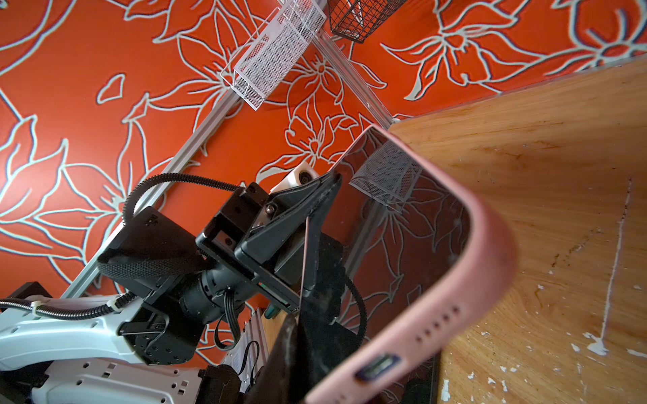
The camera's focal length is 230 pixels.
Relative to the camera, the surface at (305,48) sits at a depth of 63.8 centimeters.
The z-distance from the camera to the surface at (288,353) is 7.0 centimeters.
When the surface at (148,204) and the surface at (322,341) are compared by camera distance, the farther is the surface at (148,204).
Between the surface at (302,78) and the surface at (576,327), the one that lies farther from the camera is the surface at (302,78).
